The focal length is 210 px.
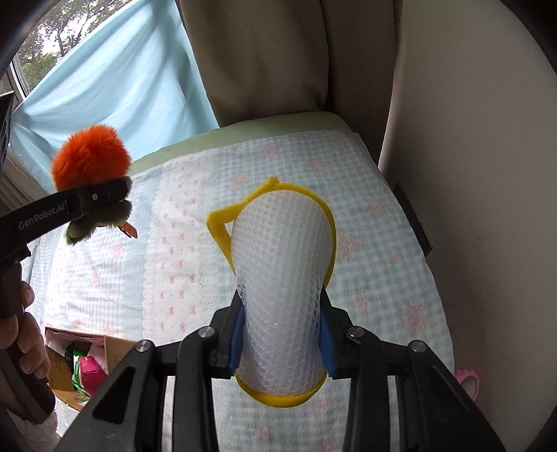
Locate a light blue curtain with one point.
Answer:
[115, 87]

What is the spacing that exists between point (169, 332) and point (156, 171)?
44.8 cm

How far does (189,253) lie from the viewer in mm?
382

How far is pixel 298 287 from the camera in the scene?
9.5 cm

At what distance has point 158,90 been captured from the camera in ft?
1.915

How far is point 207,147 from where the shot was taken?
0.534 meters

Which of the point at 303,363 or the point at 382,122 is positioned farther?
the point at 382,122

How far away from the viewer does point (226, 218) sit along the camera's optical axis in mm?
117

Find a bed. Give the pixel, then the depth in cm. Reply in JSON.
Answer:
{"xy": [188, 264], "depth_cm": 36.9}

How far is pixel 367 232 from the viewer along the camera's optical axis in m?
0.344

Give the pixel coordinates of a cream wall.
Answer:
[487,174]

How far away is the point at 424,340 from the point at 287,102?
66.9 cm

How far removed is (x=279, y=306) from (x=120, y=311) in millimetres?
441

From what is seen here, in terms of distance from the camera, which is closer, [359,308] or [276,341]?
[276,341]

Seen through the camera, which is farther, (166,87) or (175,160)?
(166,87)

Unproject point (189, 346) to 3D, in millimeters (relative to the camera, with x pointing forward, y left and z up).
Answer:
(67, 33, -41)

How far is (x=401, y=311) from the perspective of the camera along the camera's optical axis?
0.270 metres

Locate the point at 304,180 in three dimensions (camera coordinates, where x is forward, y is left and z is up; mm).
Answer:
(421, -52, 115)

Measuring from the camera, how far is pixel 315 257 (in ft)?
0.342

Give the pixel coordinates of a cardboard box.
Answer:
(80, 365)

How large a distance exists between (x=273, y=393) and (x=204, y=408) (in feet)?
0.181
